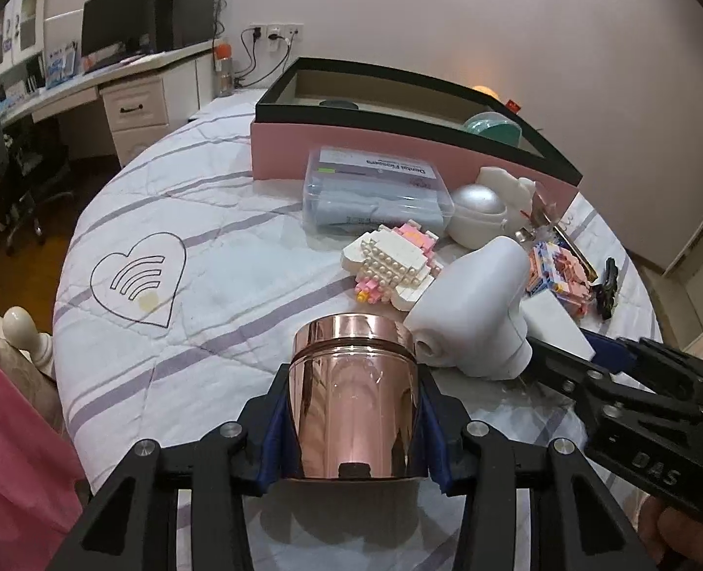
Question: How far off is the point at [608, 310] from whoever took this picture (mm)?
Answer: Maybe 164 mm.

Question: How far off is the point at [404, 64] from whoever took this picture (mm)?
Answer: Maybe 1085 mm.

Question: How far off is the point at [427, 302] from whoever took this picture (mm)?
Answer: Maybe 115 mm.

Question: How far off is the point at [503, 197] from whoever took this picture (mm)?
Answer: Maybe 181 mm.

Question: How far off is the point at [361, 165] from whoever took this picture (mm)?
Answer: Maybe 177 mm.

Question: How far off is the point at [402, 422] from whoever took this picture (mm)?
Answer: Maybe 81 mm.

